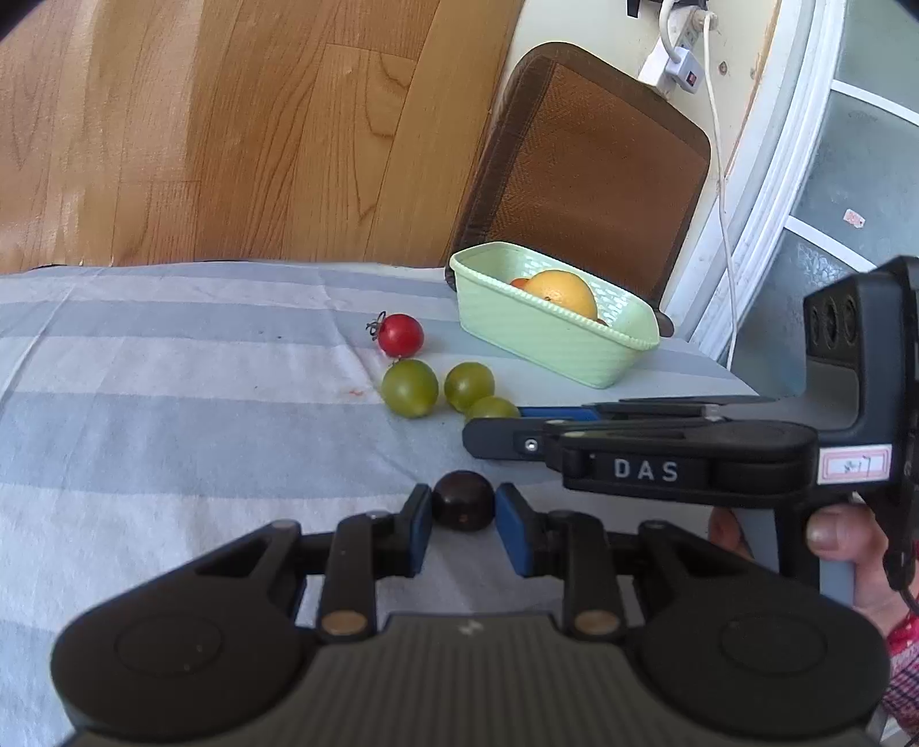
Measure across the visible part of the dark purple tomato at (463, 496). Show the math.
Real size ≈ 2.3 cm
Edge pixels: (463, 470), (463, 532)
Size in the image = 532 - 470 = 62 px
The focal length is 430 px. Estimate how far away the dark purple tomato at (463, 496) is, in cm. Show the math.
Depth = focal length · real size / size in the image = 430 · 2.3 / 62 = 16.0 cm
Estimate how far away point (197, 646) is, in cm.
4.6
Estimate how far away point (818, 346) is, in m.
0.143
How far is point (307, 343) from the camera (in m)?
0.249
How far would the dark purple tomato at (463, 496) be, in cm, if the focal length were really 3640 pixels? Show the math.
Depth = focal length · real size / size in the image = 3640 · 2.3 / 62 = 135.0 cm
